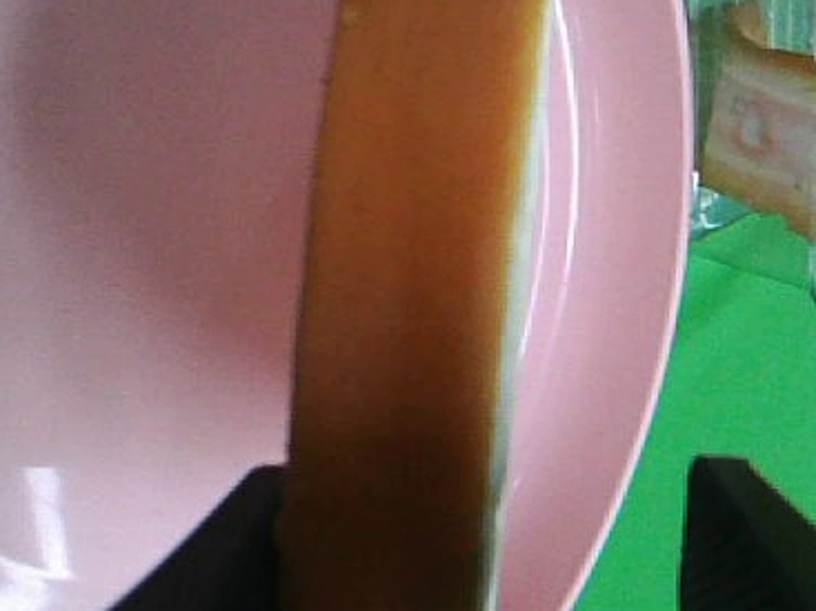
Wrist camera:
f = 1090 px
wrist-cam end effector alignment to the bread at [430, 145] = Left by 0.5 cm; up by 4.8 cm.
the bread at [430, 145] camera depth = 9.2 cm.
